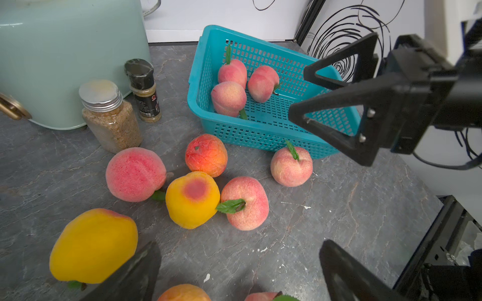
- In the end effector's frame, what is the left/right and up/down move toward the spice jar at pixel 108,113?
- 17.2cm left, then 3.1cm up
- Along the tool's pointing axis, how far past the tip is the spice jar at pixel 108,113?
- 15.6cm
